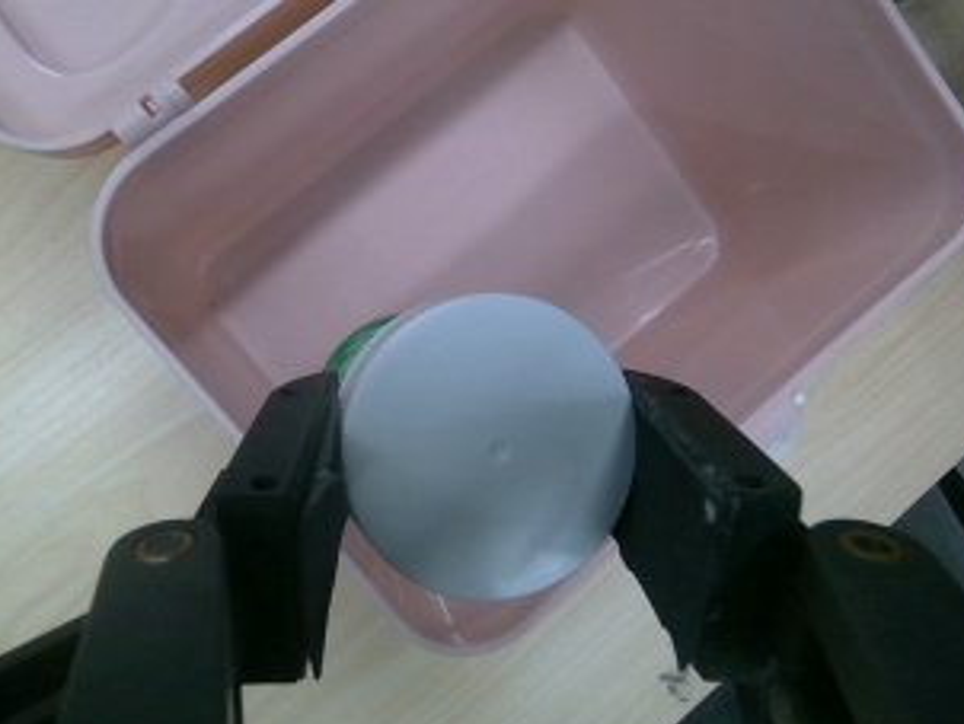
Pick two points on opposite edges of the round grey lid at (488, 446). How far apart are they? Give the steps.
True size ≈ 3.8 cm
Endpoints: (343, 446), (633, 446)
Size in pixels = 633 - 343 = 290 px
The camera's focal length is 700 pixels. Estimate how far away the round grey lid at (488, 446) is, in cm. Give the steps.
Depth = focal length · true size / size in pixels = 700 · 3.8 / 290 = 9.2 cm
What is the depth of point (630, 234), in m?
0.32
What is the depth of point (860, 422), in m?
0.34
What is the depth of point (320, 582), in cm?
8.0
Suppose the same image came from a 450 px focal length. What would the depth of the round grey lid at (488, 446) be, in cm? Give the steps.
Depth = focal length · true size / size in pixels = 450 · 3.8 / 290 = 5.9 cm
